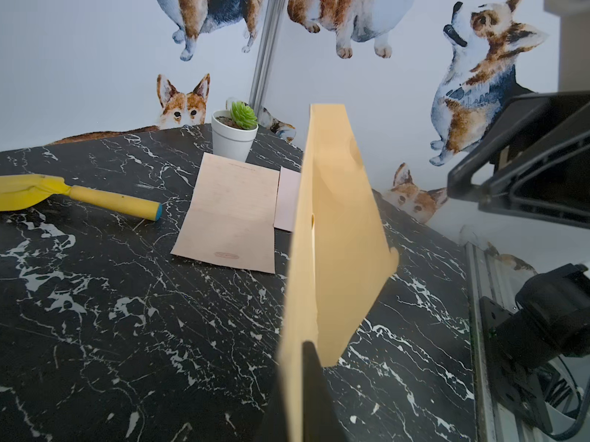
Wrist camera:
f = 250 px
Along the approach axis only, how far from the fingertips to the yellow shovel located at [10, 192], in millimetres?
198mm.
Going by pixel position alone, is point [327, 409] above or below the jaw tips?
Below.
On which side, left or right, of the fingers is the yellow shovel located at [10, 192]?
Left.
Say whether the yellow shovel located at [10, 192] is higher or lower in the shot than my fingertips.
Higher.
